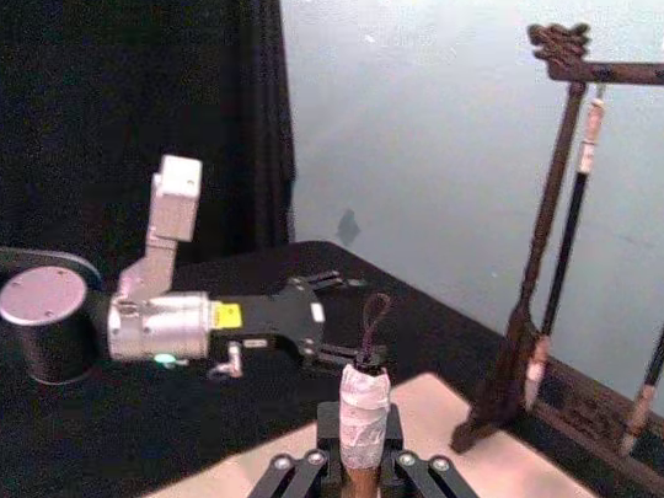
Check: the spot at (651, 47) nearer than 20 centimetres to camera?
no
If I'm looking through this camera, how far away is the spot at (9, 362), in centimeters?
59.2
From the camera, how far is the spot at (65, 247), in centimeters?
87.3
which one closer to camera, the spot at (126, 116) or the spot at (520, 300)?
spot at (520, 300)
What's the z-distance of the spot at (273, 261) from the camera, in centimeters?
89.2
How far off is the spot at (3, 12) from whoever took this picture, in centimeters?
73.3
